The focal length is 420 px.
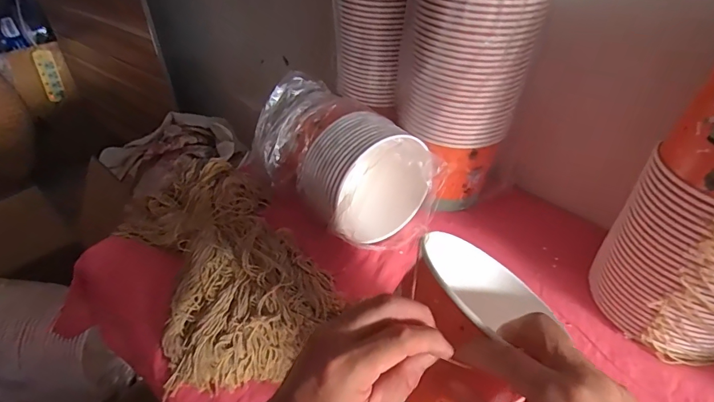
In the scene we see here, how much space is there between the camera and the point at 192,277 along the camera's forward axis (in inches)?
20.74

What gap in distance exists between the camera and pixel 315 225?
60.3 centimetres

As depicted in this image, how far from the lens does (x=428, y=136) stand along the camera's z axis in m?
0.588

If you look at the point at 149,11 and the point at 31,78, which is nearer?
the point at 149,11

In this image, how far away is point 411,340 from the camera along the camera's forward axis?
27.2 centimetres

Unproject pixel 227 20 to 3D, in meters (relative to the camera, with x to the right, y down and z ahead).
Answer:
(-0.439, -0.612, 1.417)

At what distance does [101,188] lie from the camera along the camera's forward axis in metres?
1.061

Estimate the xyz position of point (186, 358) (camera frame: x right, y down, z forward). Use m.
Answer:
(-0.193, 0.178, 0.475)

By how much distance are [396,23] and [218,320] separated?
471 millimetres

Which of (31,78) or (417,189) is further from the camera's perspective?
(31,78)

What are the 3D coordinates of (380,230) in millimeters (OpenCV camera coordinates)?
(35, 43, 623)

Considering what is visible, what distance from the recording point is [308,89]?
27.26 inches

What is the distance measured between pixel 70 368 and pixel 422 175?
65.4cm

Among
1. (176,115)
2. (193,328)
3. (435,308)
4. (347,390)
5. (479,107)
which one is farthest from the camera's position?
(176,115)

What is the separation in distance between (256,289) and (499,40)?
0.414 m

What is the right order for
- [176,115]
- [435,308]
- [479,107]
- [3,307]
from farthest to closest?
1. [176,115]
2. [3,307]
3. [479,107]
4. [435,308]

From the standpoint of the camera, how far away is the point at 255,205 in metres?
0.650

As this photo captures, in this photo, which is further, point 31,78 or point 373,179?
point 31,78

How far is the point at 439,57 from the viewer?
1.702ft

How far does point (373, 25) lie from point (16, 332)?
0.775m

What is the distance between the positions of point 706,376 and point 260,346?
49.5cm

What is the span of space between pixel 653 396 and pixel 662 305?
0.317 ft

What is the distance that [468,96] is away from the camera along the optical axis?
0.538m
